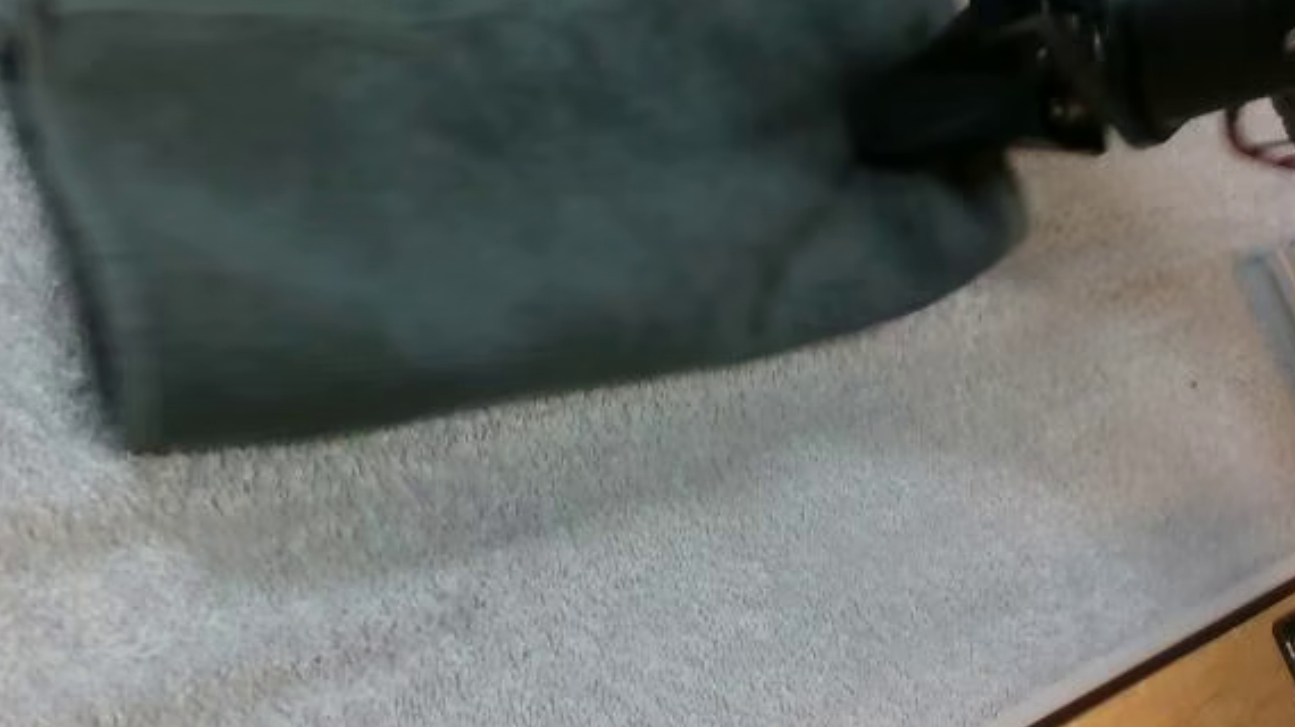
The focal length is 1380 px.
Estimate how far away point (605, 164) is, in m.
0.418
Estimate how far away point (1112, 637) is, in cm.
47.8
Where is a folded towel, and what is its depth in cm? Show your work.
Pixel: (489, 169)
Edges: (43, 208), (961, 154)
Span in the image = √((961 − 43)² + (208 − 154)²) = 920 px
True span ≈ 27.9 cm
Distance = focal length × true span / span in the image = 1380 × 27.9 / 920 = 41.9 cm
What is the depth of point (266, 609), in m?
0.333
